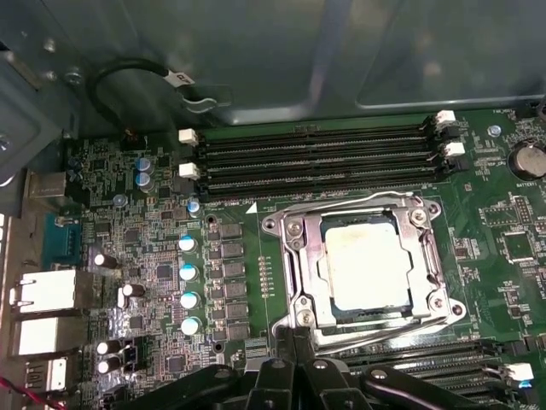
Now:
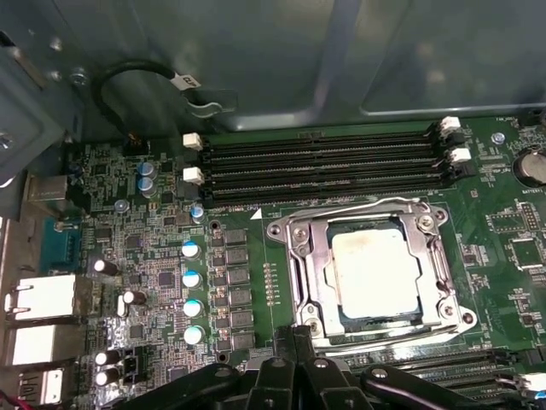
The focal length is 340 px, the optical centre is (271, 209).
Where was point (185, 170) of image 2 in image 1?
[181, 166]
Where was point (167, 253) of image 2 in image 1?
[165, 246]
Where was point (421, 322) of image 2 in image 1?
[410, 314]
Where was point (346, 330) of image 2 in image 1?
[338, 322]
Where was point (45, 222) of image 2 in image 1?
[46, 217]
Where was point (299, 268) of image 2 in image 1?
[292, 261]
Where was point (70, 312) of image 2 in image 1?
[71, 305]
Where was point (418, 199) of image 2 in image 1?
[411, 193]
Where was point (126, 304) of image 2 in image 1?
[126, 296]
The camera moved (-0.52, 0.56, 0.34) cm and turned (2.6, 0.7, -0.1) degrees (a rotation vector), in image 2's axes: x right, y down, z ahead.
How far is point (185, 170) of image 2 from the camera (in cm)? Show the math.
In image 1: (181, 166)
Lens distortion: small
Without the rotation = (181, 166) rotated by (-2.6, -0.7, 0.1) degrees = (177, 181)
Parallax in y = 181 − 170 = 11 px
Pixels from centre = 181 − 209 = -28 px
Depth = (focal length × move down − pixels from centre × move ahead) / parallax = (340 × 0.56 − (-28) × 0.34) / 11 = (190.4 − (-9.52)) / 11 = 199.92 / 11 = 18.2 cm
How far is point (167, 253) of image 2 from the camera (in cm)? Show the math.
In image 1: (165, 246)
Lens distortion: small
Without the rotation = (165, 246) rotated by (-2.6, -0.7, 0.1) degrees = (160, 262)
Parallax in y = 262 − 253 = 9 px, too small to triangulate
Estimated depth ≈ 17.9 cm
